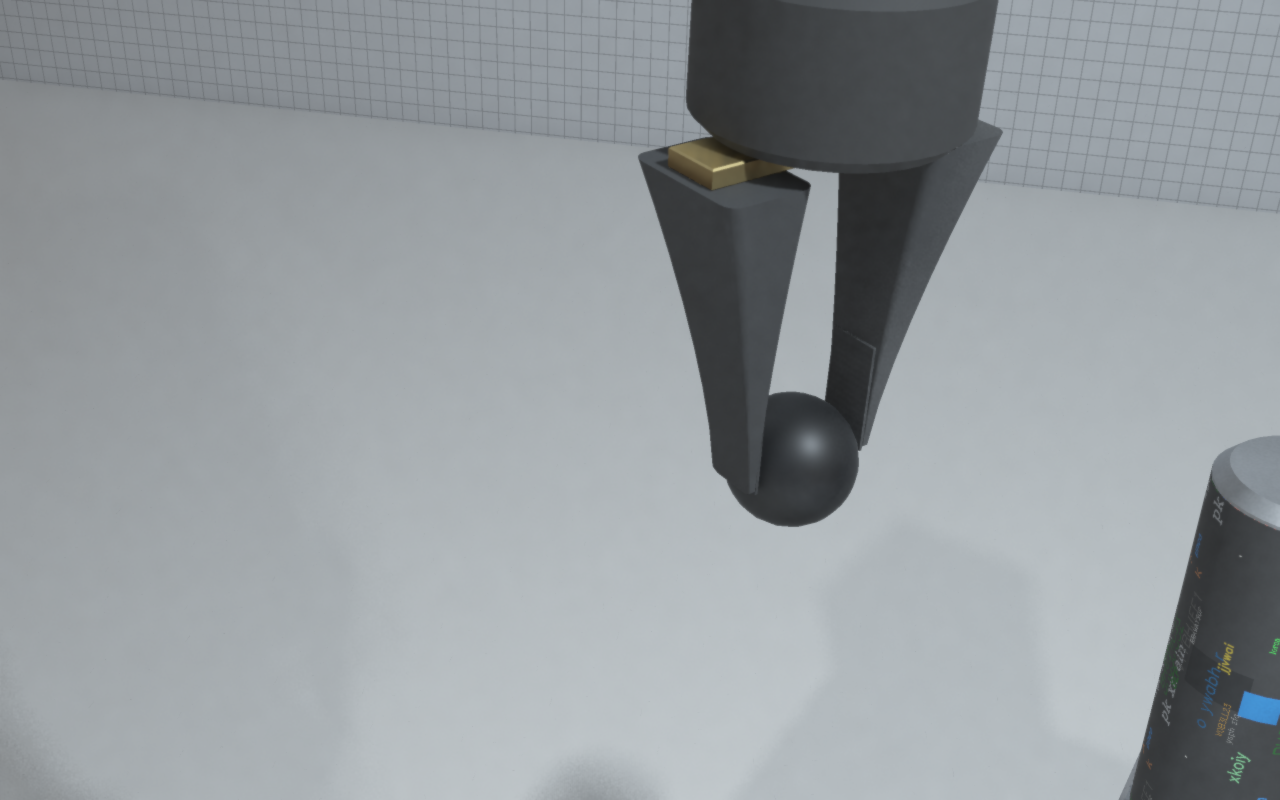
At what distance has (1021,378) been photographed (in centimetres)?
269.5

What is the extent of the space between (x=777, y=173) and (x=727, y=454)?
0.313 ft

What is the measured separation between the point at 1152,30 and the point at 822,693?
215.3 cm

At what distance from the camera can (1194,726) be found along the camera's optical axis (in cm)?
42.8

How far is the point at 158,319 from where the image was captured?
2827 mm

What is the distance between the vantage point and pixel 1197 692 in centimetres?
42.4

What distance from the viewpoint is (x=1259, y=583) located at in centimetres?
39.7

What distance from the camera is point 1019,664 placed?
195.6 cm

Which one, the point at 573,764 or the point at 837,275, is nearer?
the point at 837,275

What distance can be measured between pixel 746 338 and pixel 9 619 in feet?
6.097

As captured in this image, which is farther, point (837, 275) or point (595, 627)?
point (595, 627)

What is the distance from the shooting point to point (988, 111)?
3.543 meters

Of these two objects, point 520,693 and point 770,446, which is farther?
point 520,693

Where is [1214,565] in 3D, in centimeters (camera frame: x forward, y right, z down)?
(40.8, 16.3, 4.7)

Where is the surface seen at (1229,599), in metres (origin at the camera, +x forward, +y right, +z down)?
(0.406, 0.166, 0.056)

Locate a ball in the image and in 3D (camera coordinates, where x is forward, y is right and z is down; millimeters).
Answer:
(802, 462), at (434, 49, 19)

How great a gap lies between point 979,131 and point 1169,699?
0.181 m

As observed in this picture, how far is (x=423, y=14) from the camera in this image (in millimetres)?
3786
